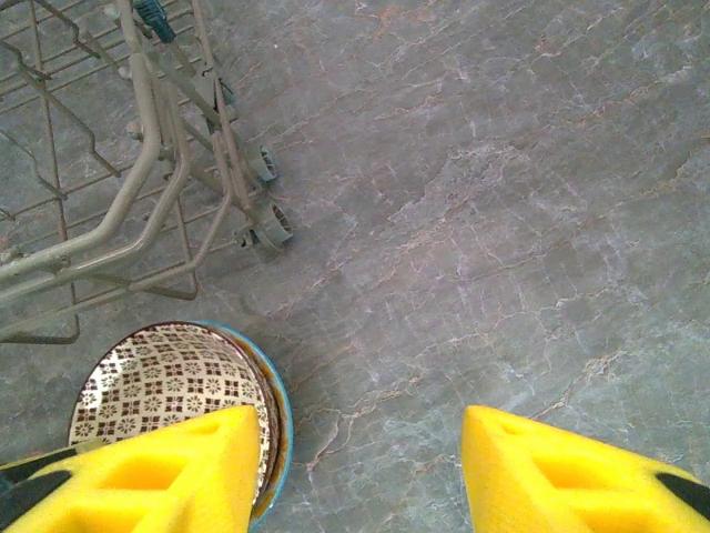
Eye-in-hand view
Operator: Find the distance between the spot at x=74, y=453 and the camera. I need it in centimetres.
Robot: Around 22.2 cm.
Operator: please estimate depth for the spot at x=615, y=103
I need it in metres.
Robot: About 0.281 m.
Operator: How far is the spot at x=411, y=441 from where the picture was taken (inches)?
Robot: Roughly 10.3 in from the viewpoint.
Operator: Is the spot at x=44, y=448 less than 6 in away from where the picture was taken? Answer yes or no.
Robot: no
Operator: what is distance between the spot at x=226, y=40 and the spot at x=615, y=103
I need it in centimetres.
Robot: Around 29.5 cm.
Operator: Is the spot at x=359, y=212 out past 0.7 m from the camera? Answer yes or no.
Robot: no
